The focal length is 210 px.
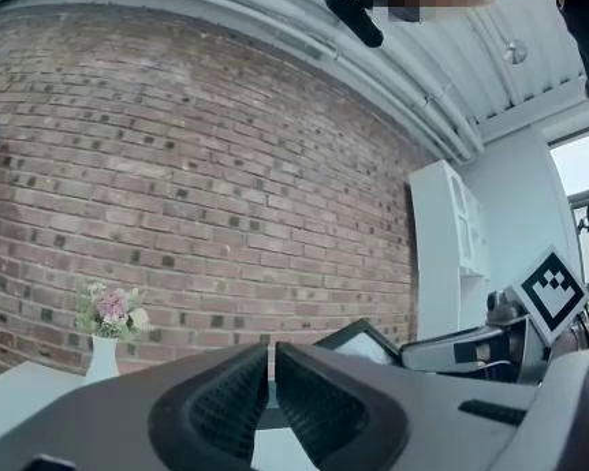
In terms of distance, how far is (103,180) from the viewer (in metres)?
0.521

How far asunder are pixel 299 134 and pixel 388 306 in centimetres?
107.3

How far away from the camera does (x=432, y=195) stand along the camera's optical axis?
1.256 meters

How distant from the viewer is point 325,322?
873 millimetres

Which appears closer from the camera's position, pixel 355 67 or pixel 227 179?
pixel 227 179

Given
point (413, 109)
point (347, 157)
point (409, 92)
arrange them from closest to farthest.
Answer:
1. point (347, 157)
2. point (409, 92)
3. point (413, 109)

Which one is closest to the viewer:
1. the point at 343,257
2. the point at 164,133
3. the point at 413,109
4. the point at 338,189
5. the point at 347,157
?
the point at 164,133

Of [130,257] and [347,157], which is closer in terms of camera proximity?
[130,257]

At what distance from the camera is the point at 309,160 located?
1.015 metres

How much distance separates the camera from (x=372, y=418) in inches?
1.65

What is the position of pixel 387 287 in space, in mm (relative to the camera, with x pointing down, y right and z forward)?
(298, 545, 1145)

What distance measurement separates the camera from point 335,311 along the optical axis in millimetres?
913

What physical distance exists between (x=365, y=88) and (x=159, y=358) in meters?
2.115

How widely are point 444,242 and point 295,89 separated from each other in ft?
4.190

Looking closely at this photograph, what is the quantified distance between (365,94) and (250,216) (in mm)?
1534

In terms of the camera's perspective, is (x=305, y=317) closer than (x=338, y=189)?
Yes

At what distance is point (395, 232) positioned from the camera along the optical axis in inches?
50.73

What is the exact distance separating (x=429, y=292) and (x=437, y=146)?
1845mm

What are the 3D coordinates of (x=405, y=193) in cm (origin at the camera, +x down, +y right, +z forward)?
(-32.1, 83.5, 147.3)

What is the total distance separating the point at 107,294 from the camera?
319 millimetres

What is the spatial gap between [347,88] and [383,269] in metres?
1.377

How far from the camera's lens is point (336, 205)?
1.046 m

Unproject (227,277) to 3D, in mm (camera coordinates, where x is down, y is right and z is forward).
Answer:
(149, -234, 691)
